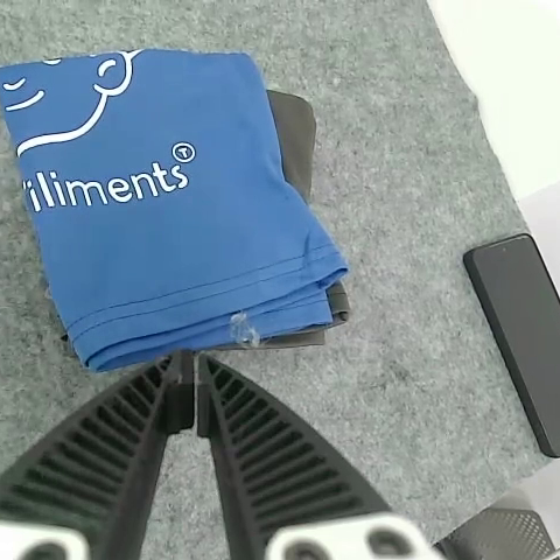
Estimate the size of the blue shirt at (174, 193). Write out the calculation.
Actual size ~ 16.8 cm
Endpoints: (137, 50), (214, 345)
Size in the image = sqrt((214 - 137)**2 + (345 - 50)**2) = 305 px
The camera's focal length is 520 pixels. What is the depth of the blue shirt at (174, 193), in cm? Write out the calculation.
Distance from the camera = focal length * actual size / size in the image = 520 * 16.8 / 305 = 28.6 cm
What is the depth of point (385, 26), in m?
0.454
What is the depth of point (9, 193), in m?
0.276
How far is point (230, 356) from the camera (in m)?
0.305
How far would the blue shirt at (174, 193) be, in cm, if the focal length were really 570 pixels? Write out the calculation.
Distance from the camera = focal length * actual size / size in the image = 570 * 16.8 / 305 = 31.4 cm
